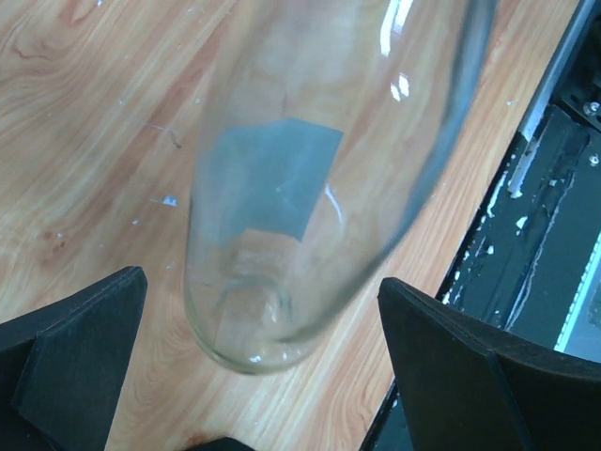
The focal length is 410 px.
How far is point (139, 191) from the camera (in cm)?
29.4
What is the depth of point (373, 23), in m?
0.346
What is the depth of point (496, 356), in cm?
7.5
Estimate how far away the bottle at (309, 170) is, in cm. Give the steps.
True size ≈ 19.7 cm
Edges: (198, 141), (424, 201)
Size in the image = √((424 - 198)² + (201 - 141)²) = 234 px
Depth = focal length · true size / size in the image = 410 · 19.7 / 234 = 34.5 cm
